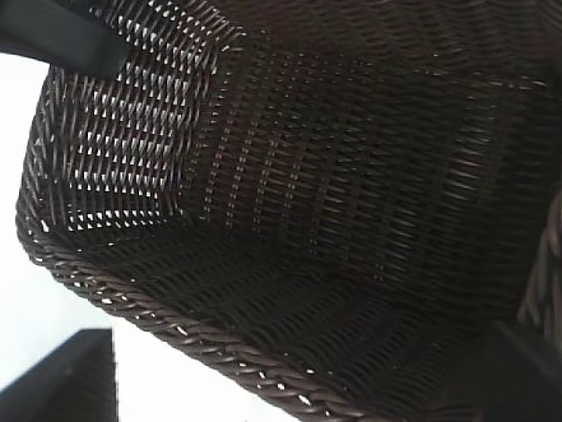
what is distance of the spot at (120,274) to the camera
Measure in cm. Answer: Approximately 29.8 centimeters.
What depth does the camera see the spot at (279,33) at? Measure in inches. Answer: Approximately 14.8 inches.
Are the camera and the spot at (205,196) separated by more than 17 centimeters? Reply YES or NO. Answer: YES.
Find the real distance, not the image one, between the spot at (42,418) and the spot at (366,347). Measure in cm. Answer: Approximately 18.9 centimeters.
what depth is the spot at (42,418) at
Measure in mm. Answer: Approximately 91 millimeters.
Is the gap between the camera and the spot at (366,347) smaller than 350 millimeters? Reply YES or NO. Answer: YES.
